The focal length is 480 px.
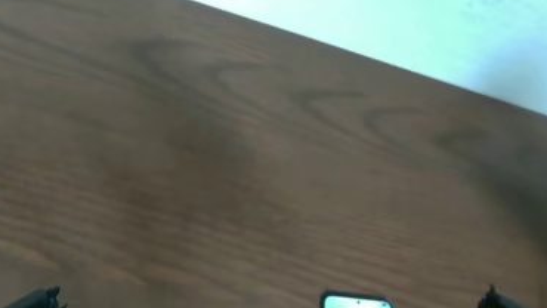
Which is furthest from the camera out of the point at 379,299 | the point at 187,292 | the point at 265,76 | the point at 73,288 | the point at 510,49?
the point at 510,49

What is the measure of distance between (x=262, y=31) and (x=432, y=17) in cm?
21.2

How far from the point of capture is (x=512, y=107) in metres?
0.712

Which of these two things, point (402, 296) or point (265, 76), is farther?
point (265, 76)

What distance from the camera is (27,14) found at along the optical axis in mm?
505

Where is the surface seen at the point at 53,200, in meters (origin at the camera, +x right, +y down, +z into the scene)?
(-0.195, 0.041, 0.426)

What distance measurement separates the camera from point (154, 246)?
437 mm

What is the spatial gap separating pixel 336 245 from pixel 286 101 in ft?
0.584

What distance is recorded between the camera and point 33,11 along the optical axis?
0.510 metres

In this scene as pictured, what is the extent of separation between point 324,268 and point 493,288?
0.209m

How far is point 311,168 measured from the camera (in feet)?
1.760

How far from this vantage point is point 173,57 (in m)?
0.545

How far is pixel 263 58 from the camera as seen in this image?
589 mm

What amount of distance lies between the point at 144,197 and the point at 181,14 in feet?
0.798

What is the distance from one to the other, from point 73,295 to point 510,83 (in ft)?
2.020

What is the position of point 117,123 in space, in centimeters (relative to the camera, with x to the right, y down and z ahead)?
(-15.7, -3.1, 48.2)

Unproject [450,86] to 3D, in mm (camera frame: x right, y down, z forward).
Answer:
(253, -96, 686)

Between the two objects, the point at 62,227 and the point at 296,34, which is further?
the point at 296,34

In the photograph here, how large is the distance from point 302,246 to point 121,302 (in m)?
0.180

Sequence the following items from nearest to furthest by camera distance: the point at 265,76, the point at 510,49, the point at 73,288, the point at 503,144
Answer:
the point at 73,288 < the point at 265,76 < the point at 510,49 < the point at 503,144

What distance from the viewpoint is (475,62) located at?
0.650 m

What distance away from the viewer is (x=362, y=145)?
1.895ft

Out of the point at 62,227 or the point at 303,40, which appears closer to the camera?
the point at 62,227
